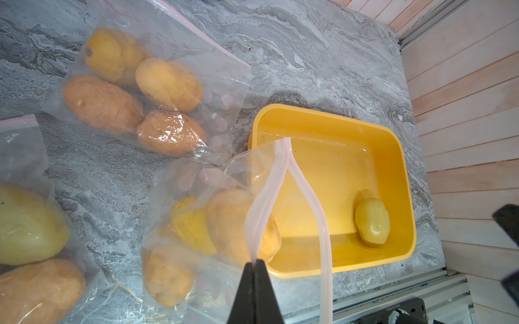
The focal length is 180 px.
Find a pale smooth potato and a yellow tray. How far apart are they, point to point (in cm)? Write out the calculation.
Pale smooth potato: pixel (100, 103), depth ≈ 21.8 cm
Yellow tray: pixel (348, 153), depth ≈ 42.3 cm
Gap in the image plane ≈ 40.7 cm
Depth gap = 42.3 - 21.8 = 20.5 cm
Straight-line distance = √(gap in the image plane² + depth gap²) = √(40.7² + 20.5²) = 45.6 cm
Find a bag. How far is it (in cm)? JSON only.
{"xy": [154, 88], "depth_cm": 22.9}
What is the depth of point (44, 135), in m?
0.239
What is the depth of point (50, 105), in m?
0.247
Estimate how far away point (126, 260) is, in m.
0.246
